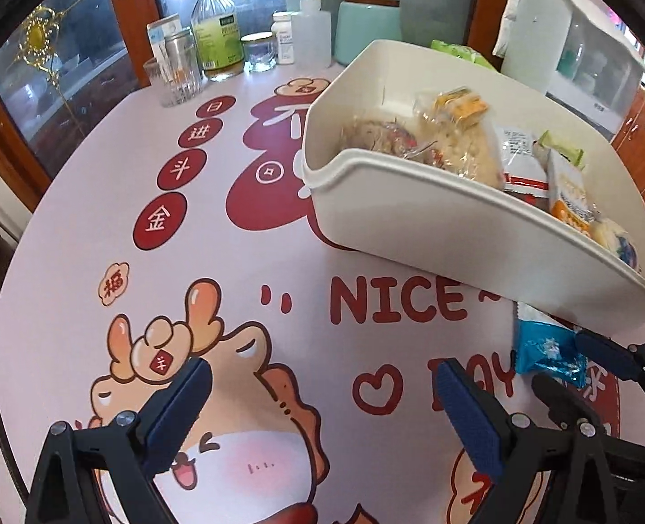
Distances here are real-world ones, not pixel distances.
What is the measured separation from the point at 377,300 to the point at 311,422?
8.5cm

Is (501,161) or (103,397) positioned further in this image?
(501,161)

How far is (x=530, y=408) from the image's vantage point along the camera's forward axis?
12.9 centimetres

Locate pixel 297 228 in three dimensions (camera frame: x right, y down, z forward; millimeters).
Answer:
(-18, -24, 202)

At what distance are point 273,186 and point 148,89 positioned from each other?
0.477 m

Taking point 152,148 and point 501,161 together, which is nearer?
point 501,161

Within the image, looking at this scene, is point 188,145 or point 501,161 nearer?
point 501,161

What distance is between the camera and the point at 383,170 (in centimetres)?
11.5

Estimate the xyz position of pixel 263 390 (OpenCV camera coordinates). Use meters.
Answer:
(-0.034, 0.073, 0.145)

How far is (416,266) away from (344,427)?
111 mm

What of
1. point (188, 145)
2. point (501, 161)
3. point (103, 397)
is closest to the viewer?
point (103, 397)

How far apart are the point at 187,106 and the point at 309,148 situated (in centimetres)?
32.2

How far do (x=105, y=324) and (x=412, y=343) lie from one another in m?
0.226

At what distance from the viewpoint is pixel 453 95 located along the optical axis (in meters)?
0.173

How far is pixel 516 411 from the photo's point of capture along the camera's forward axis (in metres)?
0.129

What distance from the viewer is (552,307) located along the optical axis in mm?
150

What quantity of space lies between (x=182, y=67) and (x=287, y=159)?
0.971 ft

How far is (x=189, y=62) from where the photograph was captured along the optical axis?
0.320m

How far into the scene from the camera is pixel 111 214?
0.729 ft

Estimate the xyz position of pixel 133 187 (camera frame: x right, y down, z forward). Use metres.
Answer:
(-0.203, -0.085, 0.240)

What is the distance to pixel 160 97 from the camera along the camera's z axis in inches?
12.97

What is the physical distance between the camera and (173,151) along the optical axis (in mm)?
266

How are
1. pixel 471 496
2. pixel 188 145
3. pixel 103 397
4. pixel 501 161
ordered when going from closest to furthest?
pixel 471 496
pixel 103 397
pixel 501 161
pixel 188 145
